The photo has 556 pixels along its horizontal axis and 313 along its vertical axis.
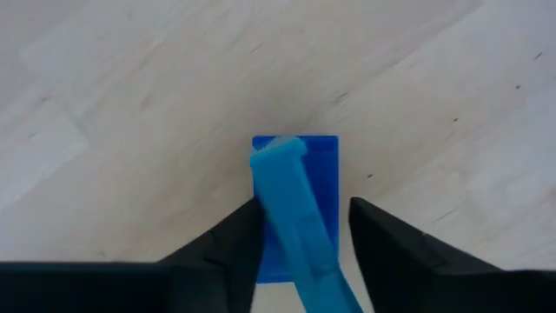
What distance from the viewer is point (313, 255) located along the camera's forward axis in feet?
0.303

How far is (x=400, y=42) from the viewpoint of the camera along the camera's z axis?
12.4 cm

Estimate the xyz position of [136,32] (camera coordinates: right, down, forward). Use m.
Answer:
(-0.060, -0.053, 0.117)

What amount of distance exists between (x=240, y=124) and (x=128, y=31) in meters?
0.060

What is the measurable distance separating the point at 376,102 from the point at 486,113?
53 mm

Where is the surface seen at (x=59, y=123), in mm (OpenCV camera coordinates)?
(-95, -15, 120)

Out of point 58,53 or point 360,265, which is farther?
point 58,53

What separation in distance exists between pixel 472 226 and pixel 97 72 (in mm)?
187

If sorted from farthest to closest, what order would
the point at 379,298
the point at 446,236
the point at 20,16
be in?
the point at 446,236 → the point at 20,16 → the point at 379,298

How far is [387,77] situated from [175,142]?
99 mm

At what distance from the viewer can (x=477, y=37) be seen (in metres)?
0.125

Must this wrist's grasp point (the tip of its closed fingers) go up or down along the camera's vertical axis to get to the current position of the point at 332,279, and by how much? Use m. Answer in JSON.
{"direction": "down", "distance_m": 0.021}

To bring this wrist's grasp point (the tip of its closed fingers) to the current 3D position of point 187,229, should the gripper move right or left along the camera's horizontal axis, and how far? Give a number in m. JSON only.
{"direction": "left", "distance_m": 0.053}

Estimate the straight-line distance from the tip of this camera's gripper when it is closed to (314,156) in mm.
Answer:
20

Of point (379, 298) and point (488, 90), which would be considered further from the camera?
point (488, 90)

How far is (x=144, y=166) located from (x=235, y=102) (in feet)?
0.163

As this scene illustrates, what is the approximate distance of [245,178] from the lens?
0.128 m

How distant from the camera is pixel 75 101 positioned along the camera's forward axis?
11.9cm

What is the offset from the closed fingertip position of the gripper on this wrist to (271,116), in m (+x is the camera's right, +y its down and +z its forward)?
(-0.014, -0.038, 0.015)

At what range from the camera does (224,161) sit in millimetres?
126

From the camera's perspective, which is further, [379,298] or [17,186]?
[17,186]

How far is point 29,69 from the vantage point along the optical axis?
11.6 cm

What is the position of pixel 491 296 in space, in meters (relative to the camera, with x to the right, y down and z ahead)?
(0.032, 0.021, 0.043)

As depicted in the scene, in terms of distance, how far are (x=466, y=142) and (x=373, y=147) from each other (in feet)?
0.150

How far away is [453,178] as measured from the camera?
0.134 meters

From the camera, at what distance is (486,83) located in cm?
12.9

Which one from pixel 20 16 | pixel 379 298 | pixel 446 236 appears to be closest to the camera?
pixel 379 298
